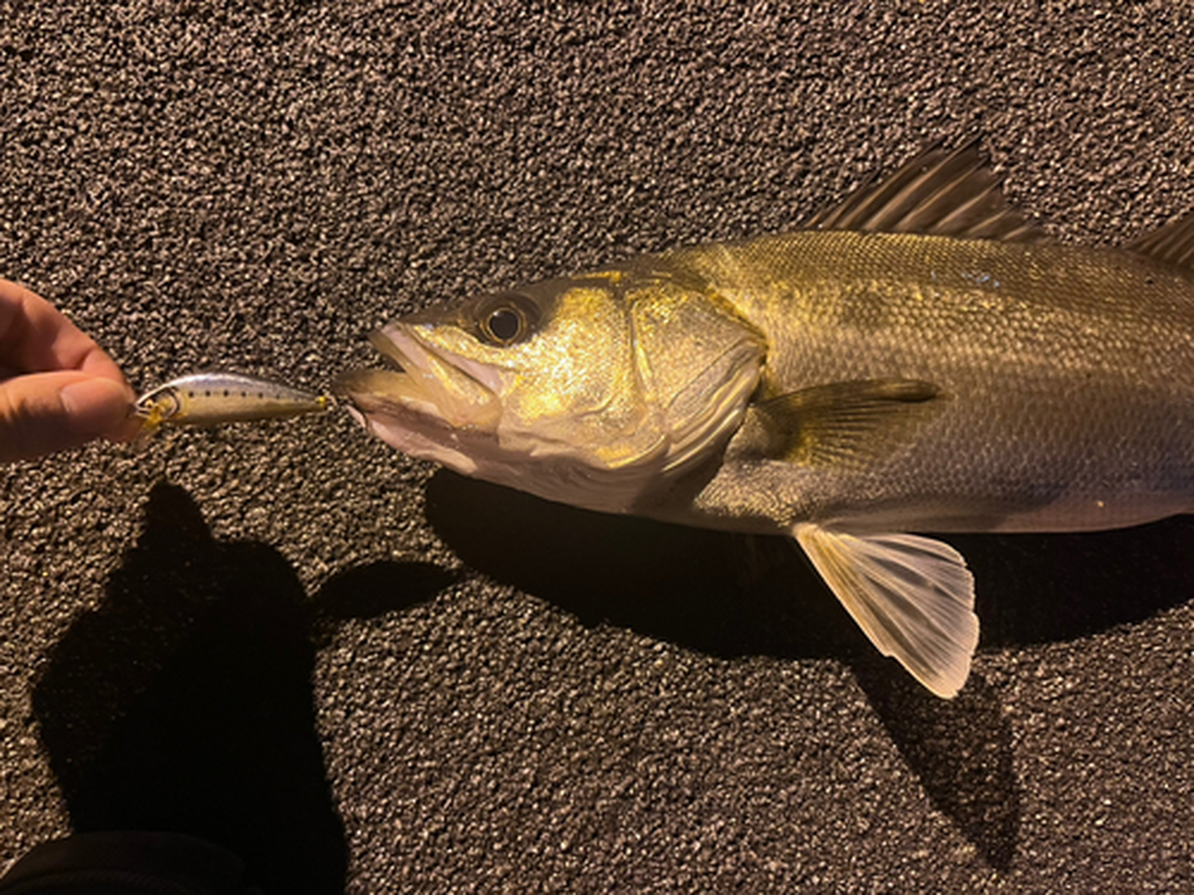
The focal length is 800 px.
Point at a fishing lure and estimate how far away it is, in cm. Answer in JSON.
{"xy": [223, 402], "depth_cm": 28.7}
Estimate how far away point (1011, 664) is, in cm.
35.0
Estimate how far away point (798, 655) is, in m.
0.346
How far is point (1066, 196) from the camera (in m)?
0.362
